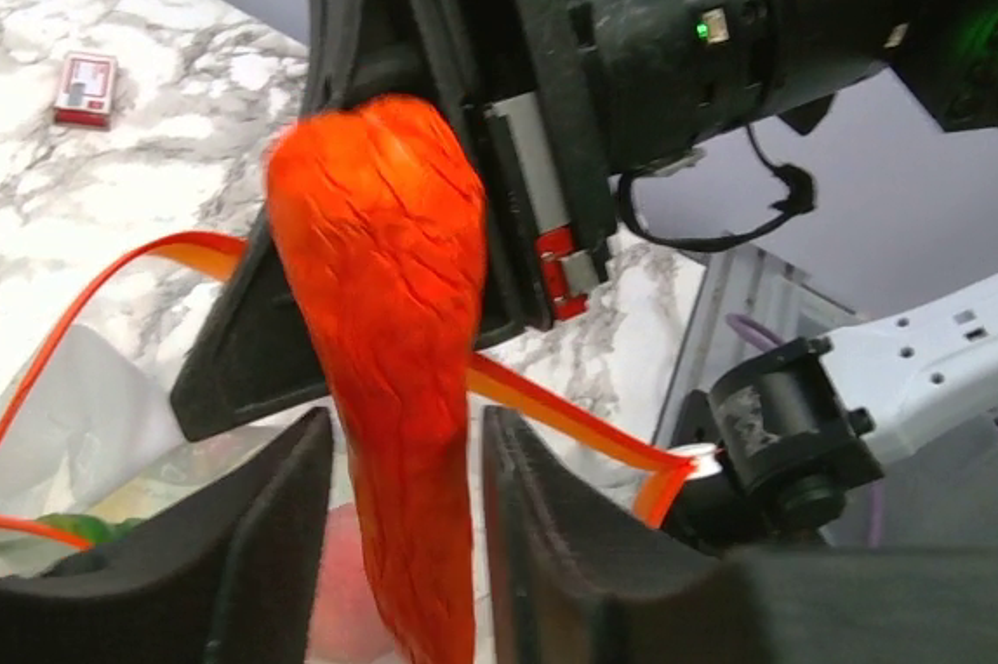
From the end effector fingertips to the orange toy carrot located at (372, 179) it is 0.05 metres.
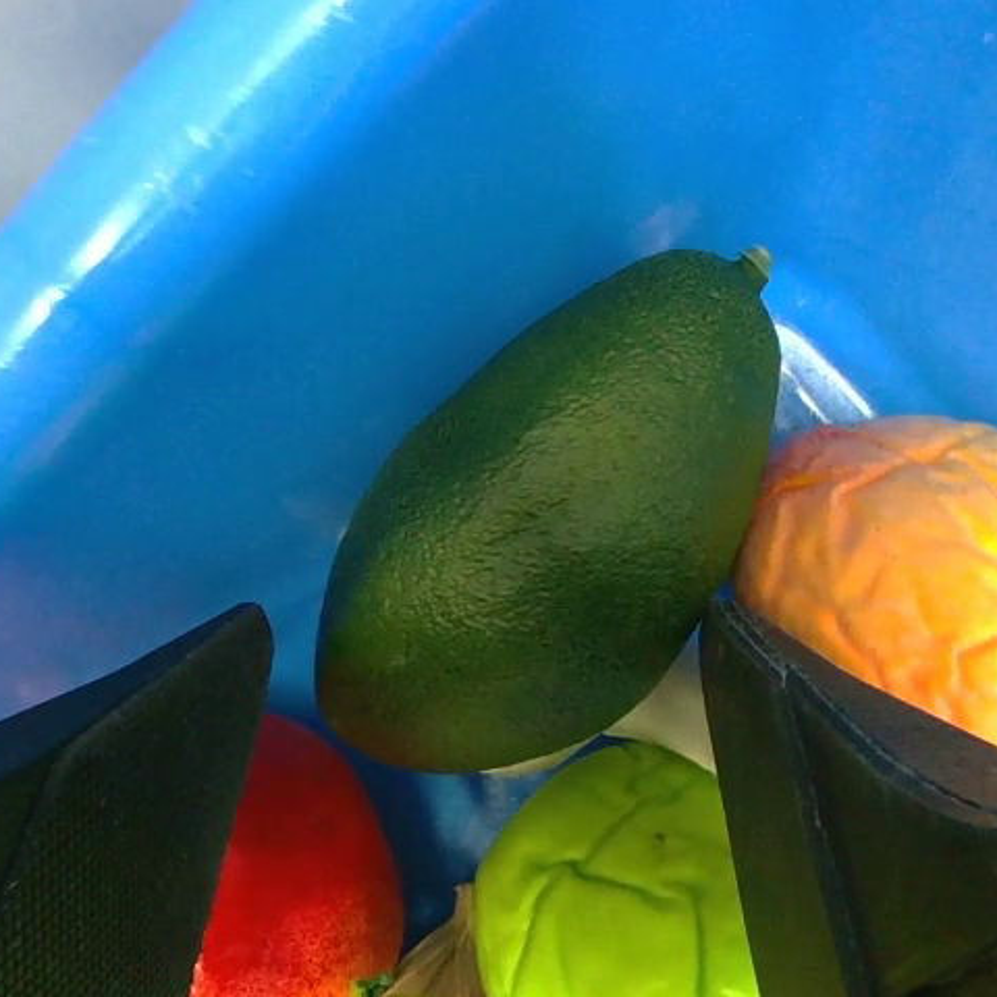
From the end effector fingertips to the blue bin located at (333, 119) it is 0.09 metres.
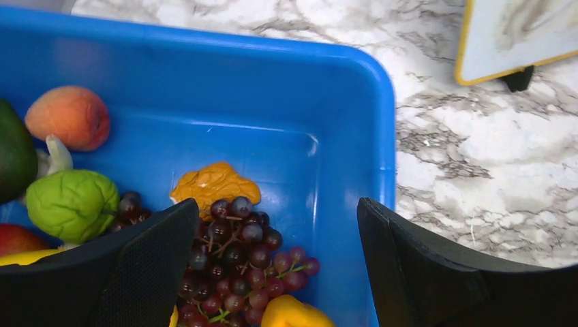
From the end effector fingertips to the blue bin located at (275, 105) it is 0.18 metres.
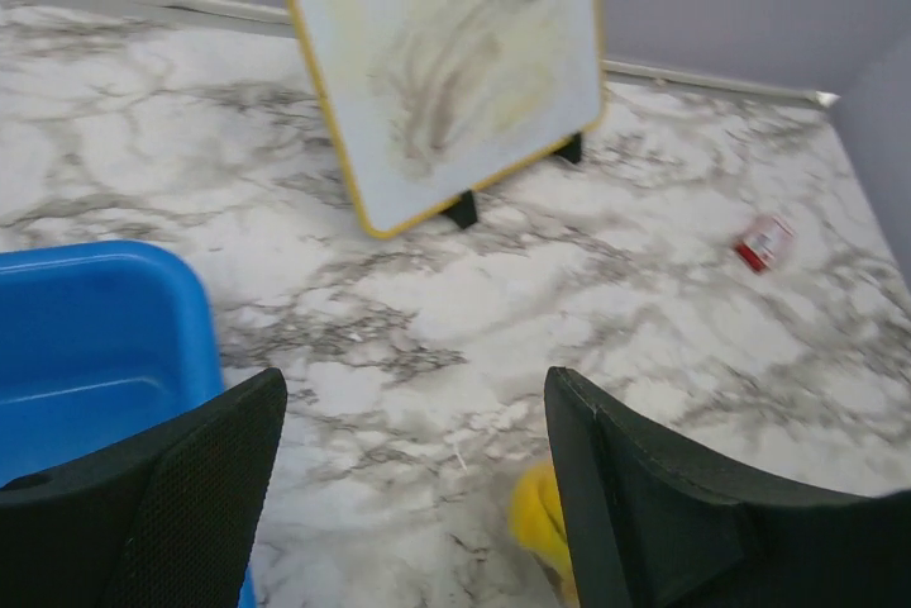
From the end effector fingertips to the blue bin located at (58, 345) it is 0.27 metres.
